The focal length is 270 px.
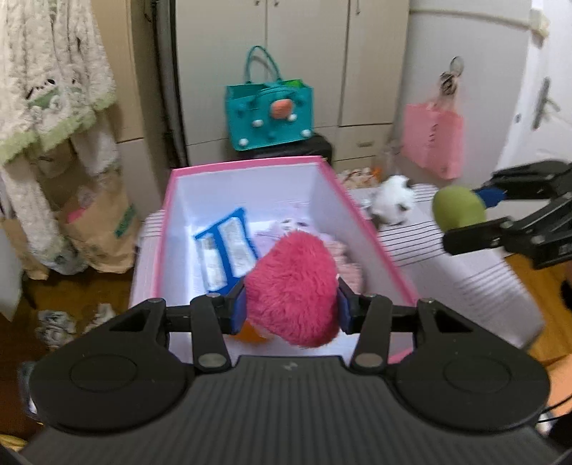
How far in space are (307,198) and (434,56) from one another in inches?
41.91

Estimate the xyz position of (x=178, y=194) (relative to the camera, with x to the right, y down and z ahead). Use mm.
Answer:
(-151, -37, 346)

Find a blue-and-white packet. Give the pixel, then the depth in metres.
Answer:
(225, 247), 0.338 metres

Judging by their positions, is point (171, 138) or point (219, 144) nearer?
point (219, 144)

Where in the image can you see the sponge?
(458, 211)

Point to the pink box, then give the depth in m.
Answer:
(250, 165), 0.354 m

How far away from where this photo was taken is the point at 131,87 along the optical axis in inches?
32.95

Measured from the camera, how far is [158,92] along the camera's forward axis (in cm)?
103.4

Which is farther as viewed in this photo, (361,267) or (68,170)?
(68,170)

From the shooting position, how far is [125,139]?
963 millimetres

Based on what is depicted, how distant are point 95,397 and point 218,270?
0.940 ft

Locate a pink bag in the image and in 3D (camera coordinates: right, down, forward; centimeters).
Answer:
[433,138], at (61.3, -35.0, 97.4)

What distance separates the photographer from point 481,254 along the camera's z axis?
15.04 inches

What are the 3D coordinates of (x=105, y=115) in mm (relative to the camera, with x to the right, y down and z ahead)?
(-744, -428, 833)

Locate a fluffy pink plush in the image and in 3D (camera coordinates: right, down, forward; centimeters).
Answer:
(293, 290), at (0.3, 3.5, 13.1)

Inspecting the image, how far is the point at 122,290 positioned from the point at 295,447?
4.168 feet

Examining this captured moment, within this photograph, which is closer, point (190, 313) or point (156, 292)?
point (190, 313)

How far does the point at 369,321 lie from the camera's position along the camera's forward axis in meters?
0.085

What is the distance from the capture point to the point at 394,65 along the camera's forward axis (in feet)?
3.511

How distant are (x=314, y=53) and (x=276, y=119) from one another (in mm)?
368

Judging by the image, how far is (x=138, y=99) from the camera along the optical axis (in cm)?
88.3

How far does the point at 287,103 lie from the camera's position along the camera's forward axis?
812 millimetres
